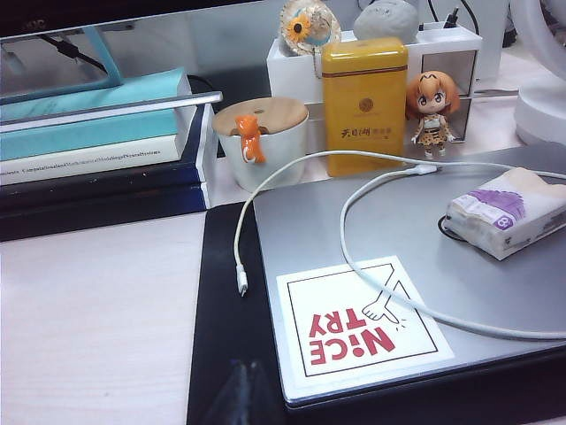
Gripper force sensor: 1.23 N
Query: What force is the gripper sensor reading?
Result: 1.23 N
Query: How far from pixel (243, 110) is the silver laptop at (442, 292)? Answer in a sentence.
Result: I'd say 11.2in.
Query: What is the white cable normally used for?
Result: It is normally used to charge devices or transfer data.
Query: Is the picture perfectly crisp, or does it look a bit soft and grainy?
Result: A bit soft and grainy.
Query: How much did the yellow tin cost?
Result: Can't tell from the photo.
